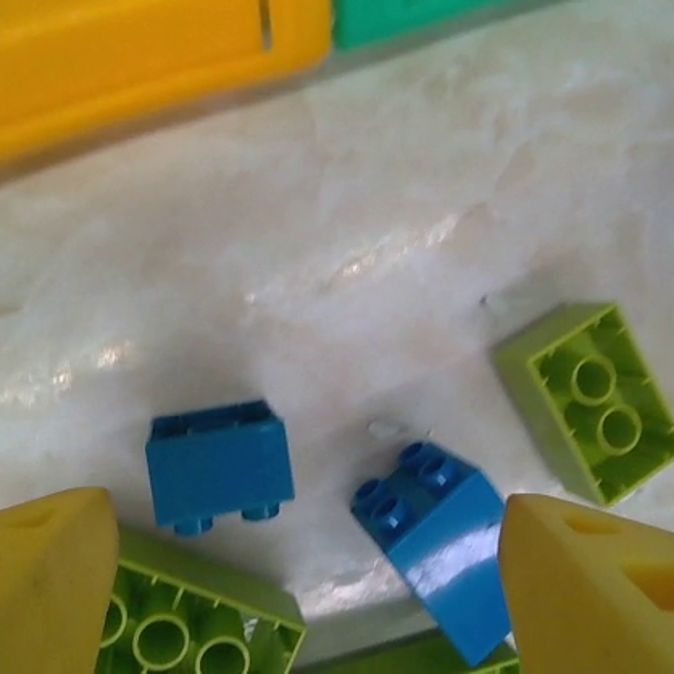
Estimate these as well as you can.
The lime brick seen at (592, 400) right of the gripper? yes
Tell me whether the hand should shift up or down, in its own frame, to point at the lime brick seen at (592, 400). down
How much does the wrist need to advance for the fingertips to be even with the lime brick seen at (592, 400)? about 74 millimeters
